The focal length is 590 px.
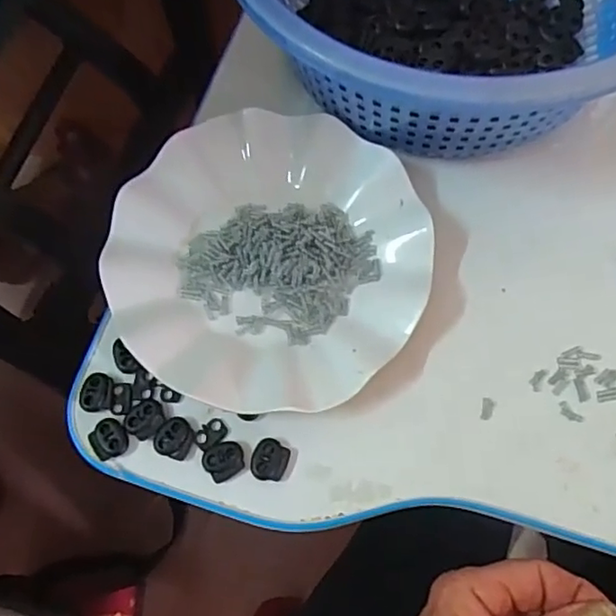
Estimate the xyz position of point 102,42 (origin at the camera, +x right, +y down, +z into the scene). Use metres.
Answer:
(-0.179, -0.231, 0.516)

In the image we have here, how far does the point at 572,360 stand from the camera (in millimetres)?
330

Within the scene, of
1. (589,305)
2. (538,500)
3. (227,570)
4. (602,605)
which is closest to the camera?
(602,605)

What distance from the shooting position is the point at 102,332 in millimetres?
347

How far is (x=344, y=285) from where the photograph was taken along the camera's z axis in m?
0.343

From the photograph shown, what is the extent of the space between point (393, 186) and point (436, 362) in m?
0.108

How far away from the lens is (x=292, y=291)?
341 millimetres

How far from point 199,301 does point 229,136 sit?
0.351ft

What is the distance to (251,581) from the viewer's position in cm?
99.4

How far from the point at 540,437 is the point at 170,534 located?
734 millimetres

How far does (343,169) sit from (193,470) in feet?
0.648

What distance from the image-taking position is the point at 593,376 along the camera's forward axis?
327 mm

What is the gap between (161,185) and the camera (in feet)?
1.181

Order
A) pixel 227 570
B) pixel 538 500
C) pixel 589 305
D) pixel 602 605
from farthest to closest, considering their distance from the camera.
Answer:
pixel 227 570
pixel 589 305
pixel 538 500
pixel 602 605

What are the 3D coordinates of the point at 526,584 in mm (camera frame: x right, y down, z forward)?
(105, 132, 287)

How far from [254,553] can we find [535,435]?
2.616 ft

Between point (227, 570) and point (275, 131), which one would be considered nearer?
point (275, 131)

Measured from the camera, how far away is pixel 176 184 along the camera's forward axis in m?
0.363

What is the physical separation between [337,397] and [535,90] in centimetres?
17.2

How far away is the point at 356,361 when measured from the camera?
31.3cm

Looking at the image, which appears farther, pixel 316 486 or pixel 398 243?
pixel 398 243

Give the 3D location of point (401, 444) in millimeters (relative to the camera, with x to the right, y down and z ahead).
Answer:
(50, 73, 318)

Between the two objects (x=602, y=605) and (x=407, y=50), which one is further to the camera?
(x=407, y=50)
